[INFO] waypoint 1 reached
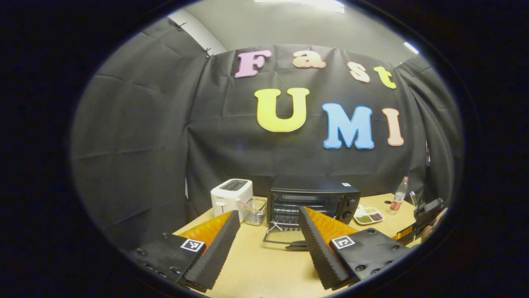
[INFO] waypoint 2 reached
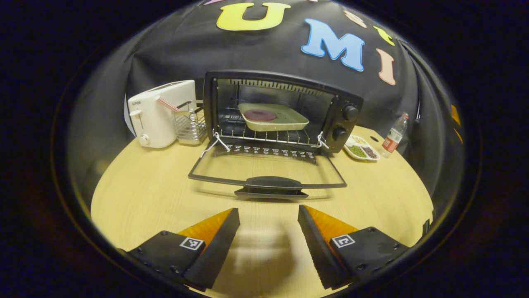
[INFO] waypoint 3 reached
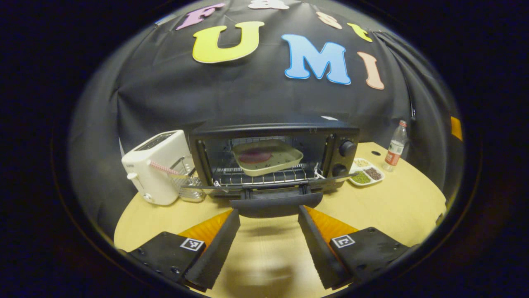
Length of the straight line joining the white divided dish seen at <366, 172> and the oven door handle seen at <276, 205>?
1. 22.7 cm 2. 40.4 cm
2.
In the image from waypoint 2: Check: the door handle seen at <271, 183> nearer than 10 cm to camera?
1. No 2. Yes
1.
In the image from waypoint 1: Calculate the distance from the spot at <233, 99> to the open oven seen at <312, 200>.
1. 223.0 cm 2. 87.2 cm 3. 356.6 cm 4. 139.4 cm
2.
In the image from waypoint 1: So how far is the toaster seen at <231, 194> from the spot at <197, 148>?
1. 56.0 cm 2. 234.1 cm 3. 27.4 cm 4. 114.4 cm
1.
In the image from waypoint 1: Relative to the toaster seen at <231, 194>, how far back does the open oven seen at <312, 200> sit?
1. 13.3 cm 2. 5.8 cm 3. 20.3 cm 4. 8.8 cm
1.
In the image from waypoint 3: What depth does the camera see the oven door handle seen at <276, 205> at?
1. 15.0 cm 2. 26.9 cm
1.
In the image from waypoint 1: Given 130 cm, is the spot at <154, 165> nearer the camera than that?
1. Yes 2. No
1.
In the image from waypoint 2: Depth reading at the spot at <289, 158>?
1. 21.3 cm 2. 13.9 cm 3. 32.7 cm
3.
